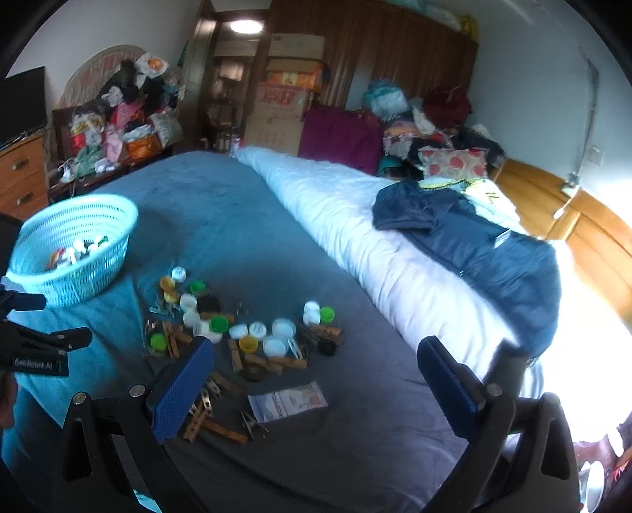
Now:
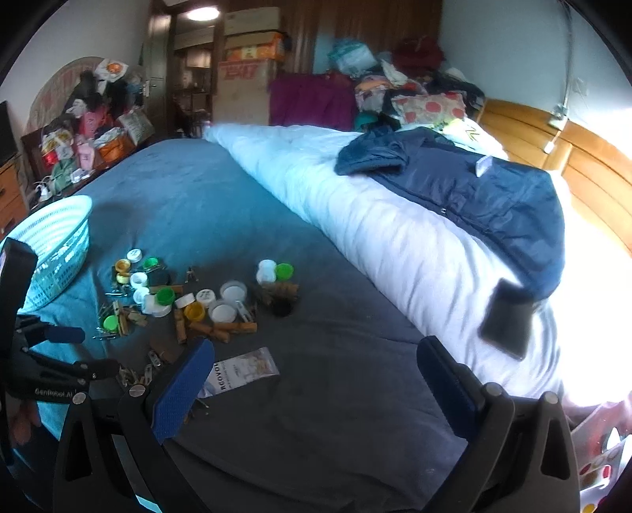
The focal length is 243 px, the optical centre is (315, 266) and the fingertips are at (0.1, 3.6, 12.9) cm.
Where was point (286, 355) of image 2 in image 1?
[334, 390]
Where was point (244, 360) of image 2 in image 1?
[299, 392]
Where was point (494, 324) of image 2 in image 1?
[495, 376]
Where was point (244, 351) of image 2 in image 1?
[297, 384]
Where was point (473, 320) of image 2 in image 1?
[480, 371]
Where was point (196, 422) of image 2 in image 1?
[254, 443]
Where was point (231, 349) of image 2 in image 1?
[285, 382]
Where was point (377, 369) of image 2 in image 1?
[404, 405]
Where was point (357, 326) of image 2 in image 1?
[388, 370]
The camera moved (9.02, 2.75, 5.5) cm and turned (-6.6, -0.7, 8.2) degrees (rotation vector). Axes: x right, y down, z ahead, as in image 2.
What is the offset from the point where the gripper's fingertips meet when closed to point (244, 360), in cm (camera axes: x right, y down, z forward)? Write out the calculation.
In image 1: (299, 392)
Lens distortion: too large to triangulate
Depth ≈ 27.4 cm
Right of the camera ≈ -8.7 cm
Down from the camera ≈ 11.6 cm
From the fingertips = (right, down, depth) − fingertips = (-8.7, 11.6, 27.4) − (0.1, 3.6, 12.9) = (-8.8, 8.0, 14.5) cm
If I closed now, would that point be between the fingertips? no
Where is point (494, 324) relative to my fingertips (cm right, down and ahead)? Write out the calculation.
In image 1: (495, 376)
Lens distortion: too large to triangulate
Depth ≈ 25.0 cm
Right of the camera ≈ 23.8 cm
Down from the camera ≈ 7.7 cm
From the fingertips = (right, down, depth) − fingertips = (23.8, 7.7, 25.0) − (0.1, 3.6, 12.9) = (23.7, 4.1, 12.1) cm
If I closed now, would that point be between the fingertips? no
